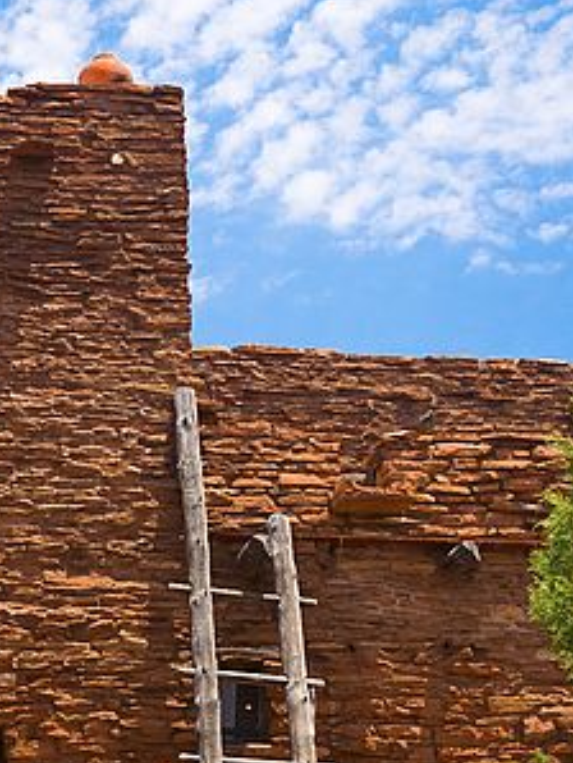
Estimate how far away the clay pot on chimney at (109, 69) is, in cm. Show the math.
Edges: (77, 75), (131, 70)
Actual size ≈ 39.4 cm
Apparent size = √((131 - 77)² + (75 - 70)²) = 54 px
Focal length ≈ 1790 px
Depth = focal length × actual size / apparent size = 1790 × 39.4 / 54 = 1306.0 cm
